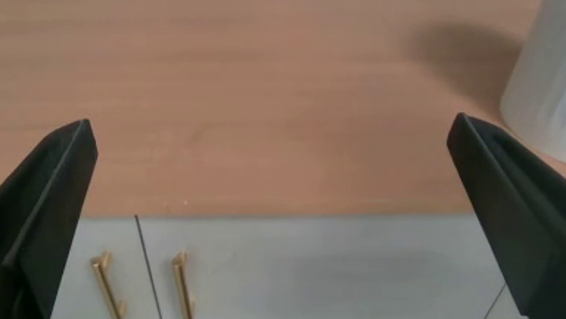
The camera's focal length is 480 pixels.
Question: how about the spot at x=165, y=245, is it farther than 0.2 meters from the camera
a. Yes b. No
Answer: a

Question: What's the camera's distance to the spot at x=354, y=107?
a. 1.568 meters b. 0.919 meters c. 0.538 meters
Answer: c

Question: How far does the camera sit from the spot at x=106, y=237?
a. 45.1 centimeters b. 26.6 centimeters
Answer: a

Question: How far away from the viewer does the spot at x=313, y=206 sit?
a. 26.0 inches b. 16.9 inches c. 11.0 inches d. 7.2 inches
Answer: b

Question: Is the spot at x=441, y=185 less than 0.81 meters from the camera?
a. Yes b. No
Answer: a

